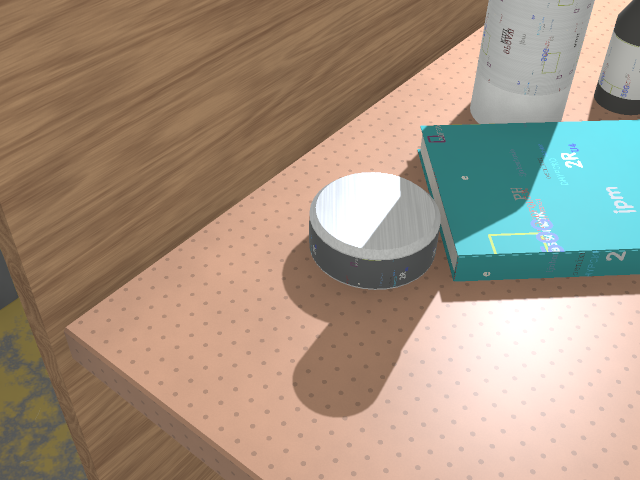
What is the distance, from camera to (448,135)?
569 millimetres

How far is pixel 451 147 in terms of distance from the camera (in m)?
0.56

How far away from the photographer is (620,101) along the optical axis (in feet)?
2.06

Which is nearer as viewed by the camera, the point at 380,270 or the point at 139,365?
the point at 139,365

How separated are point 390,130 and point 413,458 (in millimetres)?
299

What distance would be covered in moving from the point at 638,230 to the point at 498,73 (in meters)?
0.17

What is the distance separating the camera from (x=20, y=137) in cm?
36.9

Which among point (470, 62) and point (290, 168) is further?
point (470, 62)

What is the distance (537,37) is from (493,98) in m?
0.06

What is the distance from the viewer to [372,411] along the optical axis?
1.360 feet

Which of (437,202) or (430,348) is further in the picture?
(437,202)

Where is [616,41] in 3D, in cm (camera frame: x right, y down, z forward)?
(23.9, -16.0, 60.8)

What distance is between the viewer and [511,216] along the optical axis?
50.1 centimetres

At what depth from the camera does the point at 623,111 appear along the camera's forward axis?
2.076ft

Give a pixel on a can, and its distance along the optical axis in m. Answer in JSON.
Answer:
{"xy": [373, 230], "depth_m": 0.471}

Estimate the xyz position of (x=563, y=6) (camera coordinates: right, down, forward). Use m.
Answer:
(0.171, -0.164, 0.531)

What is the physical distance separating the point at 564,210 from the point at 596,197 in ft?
0.10

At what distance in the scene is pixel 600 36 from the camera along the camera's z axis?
73.5cm
